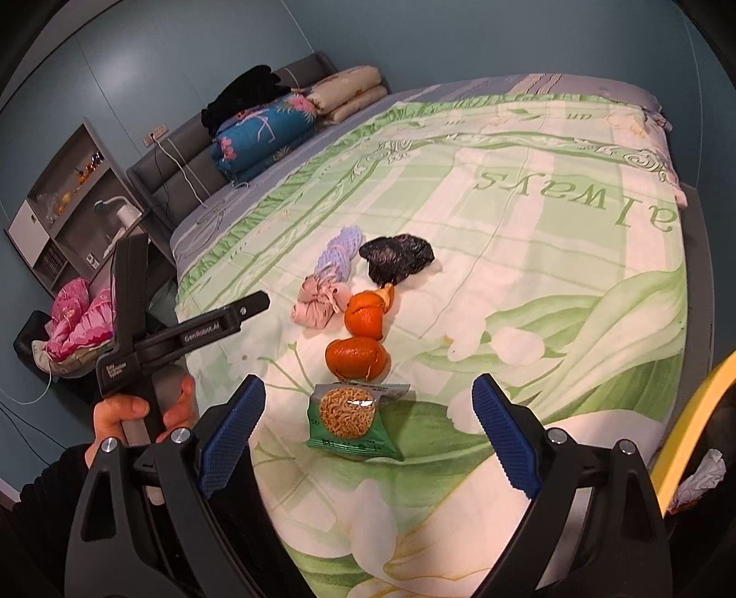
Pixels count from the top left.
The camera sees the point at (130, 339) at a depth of 144 mm.
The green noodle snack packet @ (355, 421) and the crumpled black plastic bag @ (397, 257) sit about 186 mm from each other.
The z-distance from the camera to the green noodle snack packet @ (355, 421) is 203 mm.
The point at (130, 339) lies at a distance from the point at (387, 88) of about 2276 mm.
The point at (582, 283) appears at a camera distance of 229 mm.
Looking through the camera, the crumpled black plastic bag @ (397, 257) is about 318 mm away.
